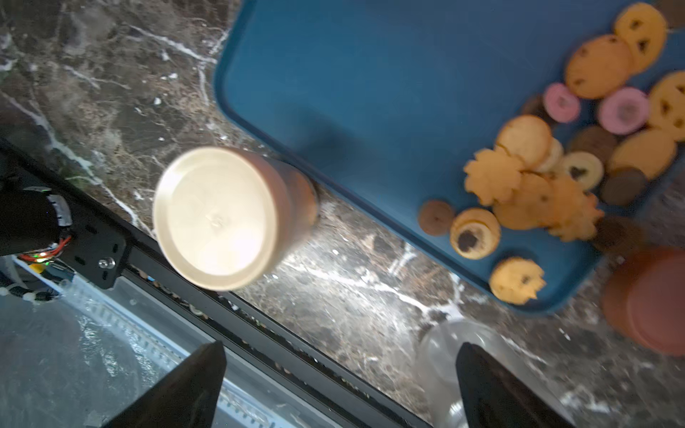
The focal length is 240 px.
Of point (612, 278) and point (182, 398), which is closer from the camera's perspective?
point (182, 398)

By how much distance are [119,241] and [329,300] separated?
9.51 inches

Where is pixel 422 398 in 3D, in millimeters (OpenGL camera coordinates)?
(88, -176, -252)

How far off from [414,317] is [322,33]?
0.881ft

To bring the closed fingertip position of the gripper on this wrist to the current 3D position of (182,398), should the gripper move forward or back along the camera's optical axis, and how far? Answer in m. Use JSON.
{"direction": "back", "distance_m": 0.024}

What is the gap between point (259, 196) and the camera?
0.134 meters

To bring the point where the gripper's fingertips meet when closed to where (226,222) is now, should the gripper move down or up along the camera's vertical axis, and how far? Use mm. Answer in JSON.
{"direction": "up", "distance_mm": 49}

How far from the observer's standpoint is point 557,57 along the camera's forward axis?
198mm

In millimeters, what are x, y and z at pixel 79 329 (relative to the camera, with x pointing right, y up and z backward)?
(-317, -124, -291)

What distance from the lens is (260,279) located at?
0.855 ft

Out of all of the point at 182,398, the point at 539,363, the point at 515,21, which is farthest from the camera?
the point at 539,363

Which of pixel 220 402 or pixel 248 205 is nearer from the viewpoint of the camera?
pixel 248 205

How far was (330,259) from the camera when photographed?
24.8 cm

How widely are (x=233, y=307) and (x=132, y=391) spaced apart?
0.169m

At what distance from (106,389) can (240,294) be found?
21.8 centimetres

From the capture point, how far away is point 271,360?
273 millimetres

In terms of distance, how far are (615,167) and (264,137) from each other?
1.000ft

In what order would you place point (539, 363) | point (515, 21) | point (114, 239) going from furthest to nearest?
point (114, 239) → point (539, 363) → point (515, 21)

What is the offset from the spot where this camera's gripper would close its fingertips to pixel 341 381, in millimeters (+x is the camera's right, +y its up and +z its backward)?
(2, -116, -170)

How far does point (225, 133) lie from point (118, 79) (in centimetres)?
13.1

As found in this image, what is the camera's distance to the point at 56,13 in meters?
0.256

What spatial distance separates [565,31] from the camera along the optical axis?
0.196 m

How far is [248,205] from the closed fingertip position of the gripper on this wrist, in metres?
0.088

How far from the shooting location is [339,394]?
0.262m

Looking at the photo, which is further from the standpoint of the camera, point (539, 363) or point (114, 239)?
point (114, 239)

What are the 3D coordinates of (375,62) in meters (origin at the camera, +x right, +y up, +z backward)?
(0.033, 0.133, -0.217)

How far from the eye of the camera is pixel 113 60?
0.832 ft
